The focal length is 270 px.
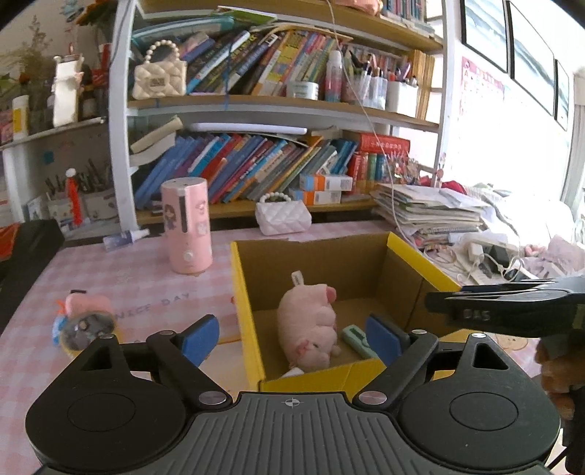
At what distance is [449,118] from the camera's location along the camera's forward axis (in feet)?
2.364

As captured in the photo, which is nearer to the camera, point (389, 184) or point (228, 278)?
point (228, 278)

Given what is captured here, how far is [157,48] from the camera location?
436mm

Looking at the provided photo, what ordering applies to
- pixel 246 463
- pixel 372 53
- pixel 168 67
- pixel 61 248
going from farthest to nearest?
1. pixel 372 53
2. pixel 61 248
3. pixel 168 67
4. pixel 246 463

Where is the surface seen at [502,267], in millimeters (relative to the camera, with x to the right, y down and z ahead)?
(471, 34, 485)

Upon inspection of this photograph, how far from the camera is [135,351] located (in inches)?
3.16

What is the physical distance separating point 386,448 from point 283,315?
271 mm

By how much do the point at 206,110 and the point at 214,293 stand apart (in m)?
0.495

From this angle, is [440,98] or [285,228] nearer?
[285,228]

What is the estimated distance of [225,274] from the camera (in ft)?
1.576

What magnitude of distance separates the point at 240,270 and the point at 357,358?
182 millimetres

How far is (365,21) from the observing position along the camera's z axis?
54.6 cm

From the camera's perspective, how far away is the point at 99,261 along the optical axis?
0.481 meters

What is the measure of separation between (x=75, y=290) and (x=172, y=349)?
464 mm

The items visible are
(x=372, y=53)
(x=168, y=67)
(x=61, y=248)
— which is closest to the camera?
(x=168, y=67)

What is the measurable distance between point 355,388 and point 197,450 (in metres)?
0.177

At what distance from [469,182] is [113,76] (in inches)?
65.53

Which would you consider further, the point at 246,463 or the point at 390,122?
the point at 390,122

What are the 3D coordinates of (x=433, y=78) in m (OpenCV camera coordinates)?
(0.485, -0.606, 0.717)

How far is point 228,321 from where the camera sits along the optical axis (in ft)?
1.222

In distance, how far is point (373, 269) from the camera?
41.4 centimetres

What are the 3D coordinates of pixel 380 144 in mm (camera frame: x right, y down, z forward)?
(283, -354, 815)

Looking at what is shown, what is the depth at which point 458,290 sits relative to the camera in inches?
10.53
